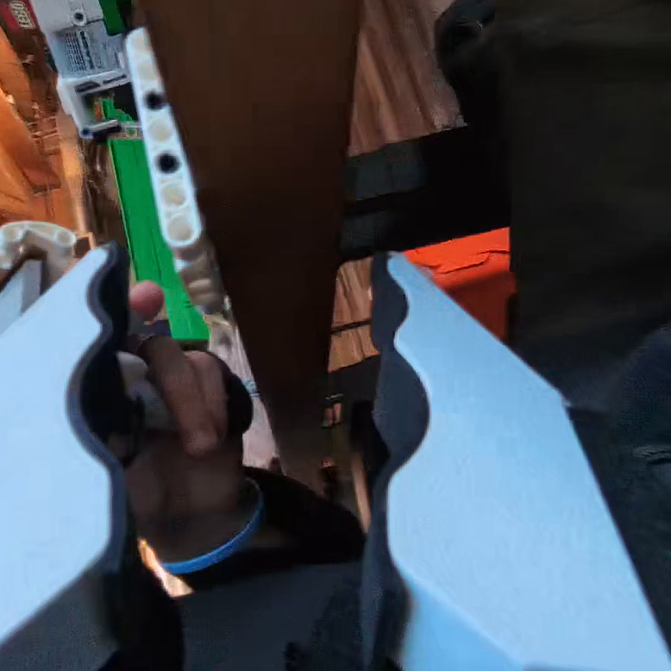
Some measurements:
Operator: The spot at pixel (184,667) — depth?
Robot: 28.0 cm
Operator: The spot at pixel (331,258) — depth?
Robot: 17.9 cm
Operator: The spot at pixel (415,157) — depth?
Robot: 83.1 cm
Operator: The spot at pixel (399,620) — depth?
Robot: 7.3 cm
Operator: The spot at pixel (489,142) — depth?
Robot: 72.7 cm
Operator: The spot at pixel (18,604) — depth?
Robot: 6.5 cm
